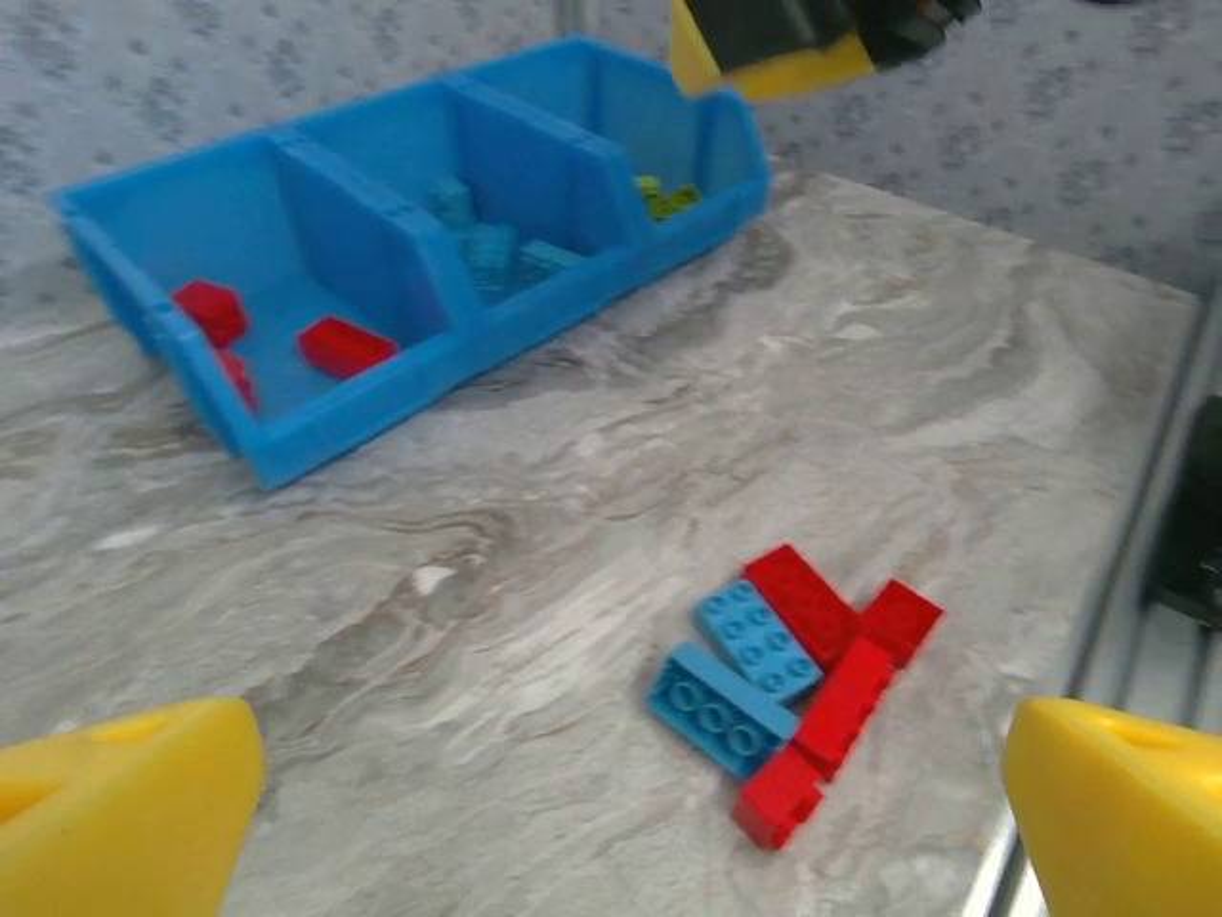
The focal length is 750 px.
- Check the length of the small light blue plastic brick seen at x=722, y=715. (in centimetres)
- It's about 6.1 cm long.
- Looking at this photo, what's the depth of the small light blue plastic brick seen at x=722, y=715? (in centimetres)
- Somewhere near 34.0 cm.
